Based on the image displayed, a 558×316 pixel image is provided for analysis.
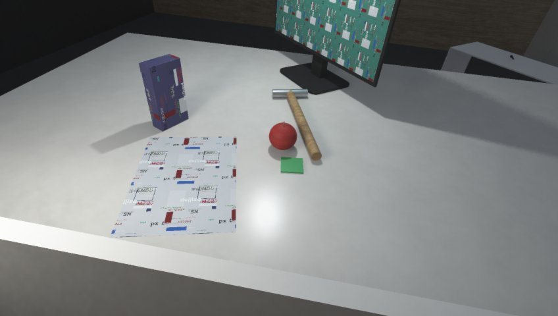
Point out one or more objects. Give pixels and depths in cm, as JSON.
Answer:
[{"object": "box", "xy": [164, 91], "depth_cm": 71.1}, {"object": "hammer", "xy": [300, 118], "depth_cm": 80.4}, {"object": "monitor", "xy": [336, 39], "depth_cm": 91.3}]

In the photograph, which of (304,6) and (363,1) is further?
(304,6)

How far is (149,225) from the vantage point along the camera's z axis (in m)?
0.530

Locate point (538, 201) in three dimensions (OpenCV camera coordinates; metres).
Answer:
(0.554, 0.092, 0.642)

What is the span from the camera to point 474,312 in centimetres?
23.0

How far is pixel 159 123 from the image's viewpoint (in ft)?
2.446

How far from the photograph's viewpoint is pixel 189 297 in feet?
0.854

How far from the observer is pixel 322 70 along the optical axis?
103.6cm

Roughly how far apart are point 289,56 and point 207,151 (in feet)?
2.258

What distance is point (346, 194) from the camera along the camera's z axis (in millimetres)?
621

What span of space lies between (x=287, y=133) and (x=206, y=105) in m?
0.310

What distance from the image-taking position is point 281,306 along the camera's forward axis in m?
0.242

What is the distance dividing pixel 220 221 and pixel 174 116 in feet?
1.150

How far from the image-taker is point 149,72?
66.2cm

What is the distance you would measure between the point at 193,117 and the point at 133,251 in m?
0.607

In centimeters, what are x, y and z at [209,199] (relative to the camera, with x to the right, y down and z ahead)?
(-13.6, 8.0, 58.8)

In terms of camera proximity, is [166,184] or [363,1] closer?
[166,184]

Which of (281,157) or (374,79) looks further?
(374,79)
